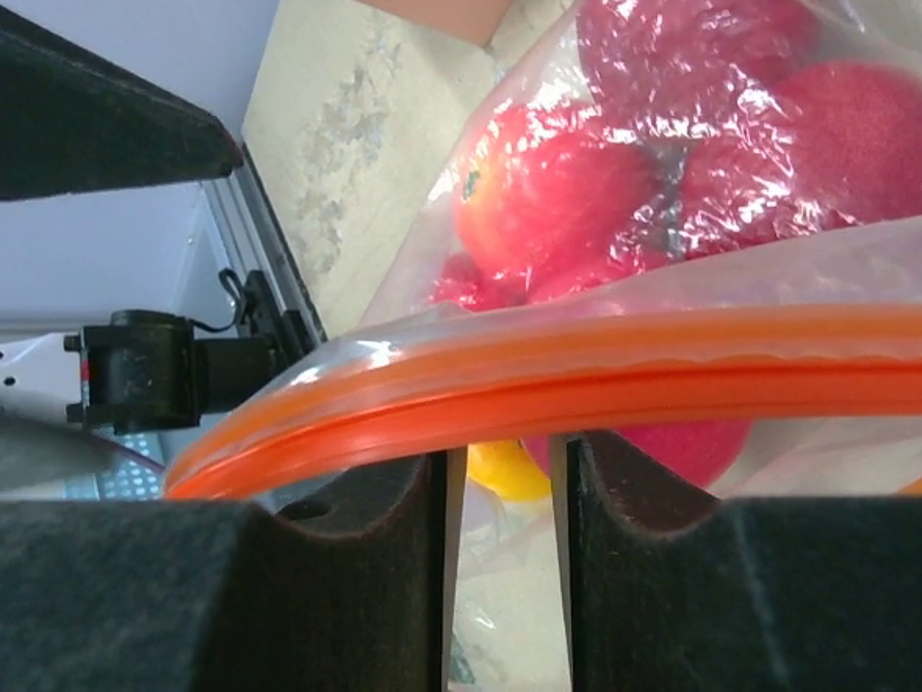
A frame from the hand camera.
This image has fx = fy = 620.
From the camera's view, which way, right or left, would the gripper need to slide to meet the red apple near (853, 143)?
Right.
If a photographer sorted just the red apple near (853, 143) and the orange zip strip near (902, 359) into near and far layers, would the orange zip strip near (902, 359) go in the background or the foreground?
The foreground.
